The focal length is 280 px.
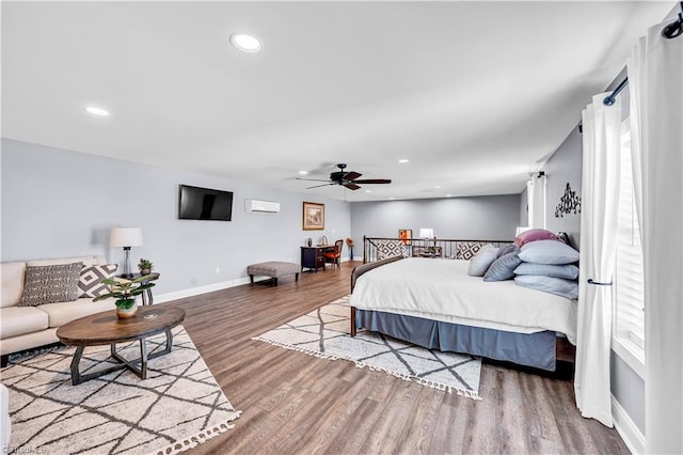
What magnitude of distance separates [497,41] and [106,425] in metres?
3.46

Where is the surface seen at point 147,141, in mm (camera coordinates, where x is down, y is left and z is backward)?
(-1072, 2418, -3492)

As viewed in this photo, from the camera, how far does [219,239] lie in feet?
19.5

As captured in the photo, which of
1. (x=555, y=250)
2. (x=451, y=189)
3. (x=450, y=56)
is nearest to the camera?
(x=450, y=56)

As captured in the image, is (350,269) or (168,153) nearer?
(168,153)

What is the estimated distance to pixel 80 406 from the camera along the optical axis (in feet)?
6.86

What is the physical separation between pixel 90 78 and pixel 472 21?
2570mm

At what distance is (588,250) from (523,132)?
1699 millimetres

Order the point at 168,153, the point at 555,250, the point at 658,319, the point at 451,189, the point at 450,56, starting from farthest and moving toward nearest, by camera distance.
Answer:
the point at 451,189
the point at 168,153
the point at 555,250
the point at 450,56
the point at 658,319

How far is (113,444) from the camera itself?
5.62 feet

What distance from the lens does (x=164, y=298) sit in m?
4.90

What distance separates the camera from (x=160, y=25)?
149cm

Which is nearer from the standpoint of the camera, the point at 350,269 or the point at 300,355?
the point at 300,355

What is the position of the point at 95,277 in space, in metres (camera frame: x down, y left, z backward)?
(0.64, 3.18, -3.62)

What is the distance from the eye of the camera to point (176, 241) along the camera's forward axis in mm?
5141

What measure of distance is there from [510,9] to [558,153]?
3.17 m

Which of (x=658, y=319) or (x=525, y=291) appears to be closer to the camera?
(x=658, y=319)

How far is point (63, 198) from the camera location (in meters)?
3.81

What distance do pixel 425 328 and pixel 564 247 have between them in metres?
1.51

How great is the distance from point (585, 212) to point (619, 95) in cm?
81

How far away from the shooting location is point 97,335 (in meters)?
2.22

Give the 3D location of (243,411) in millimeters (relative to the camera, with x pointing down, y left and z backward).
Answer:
(1329, 705, -2020)

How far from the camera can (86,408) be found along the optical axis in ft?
6.78
